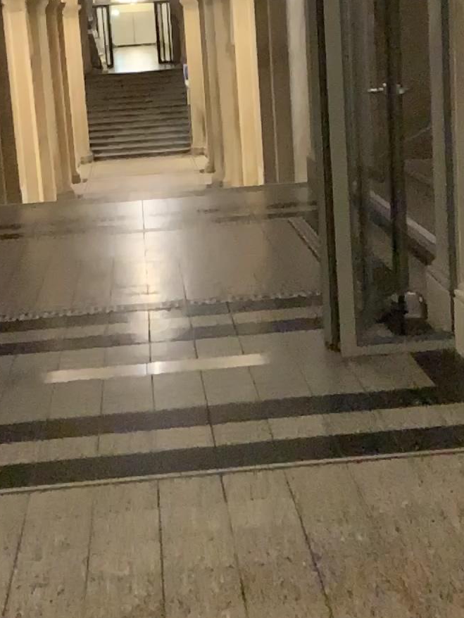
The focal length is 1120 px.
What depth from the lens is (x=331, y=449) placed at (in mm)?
3802

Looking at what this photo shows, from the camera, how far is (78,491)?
3583 millimetres

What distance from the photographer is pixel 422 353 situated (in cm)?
470

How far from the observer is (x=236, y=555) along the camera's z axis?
3.11 m

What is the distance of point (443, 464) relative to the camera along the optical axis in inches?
142
